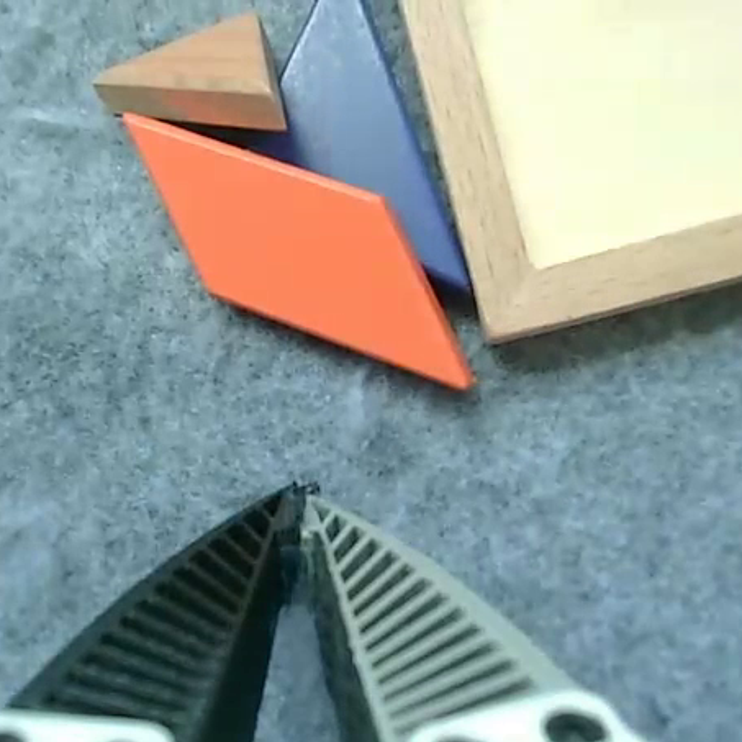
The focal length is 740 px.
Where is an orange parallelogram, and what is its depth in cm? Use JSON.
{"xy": [307, 249], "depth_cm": 11.9}
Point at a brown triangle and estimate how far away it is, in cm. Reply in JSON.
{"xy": [212, 77], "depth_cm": 12.1}
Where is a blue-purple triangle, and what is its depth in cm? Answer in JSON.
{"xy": [351, 135], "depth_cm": 12.6}
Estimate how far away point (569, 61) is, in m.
0.125
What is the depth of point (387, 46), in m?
0.134
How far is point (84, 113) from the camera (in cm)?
14.2
